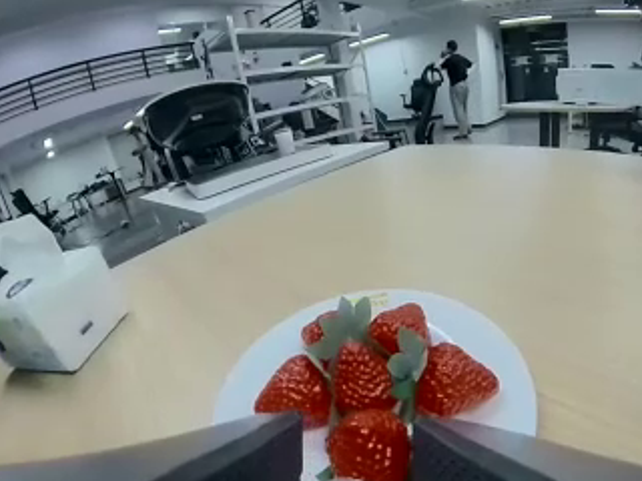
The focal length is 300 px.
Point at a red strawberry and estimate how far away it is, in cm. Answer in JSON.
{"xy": [299, 387], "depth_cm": 11.9}
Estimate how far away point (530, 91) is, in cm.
484.4
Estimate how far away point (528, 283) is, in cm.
19.8
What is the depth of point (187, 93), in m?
0.568
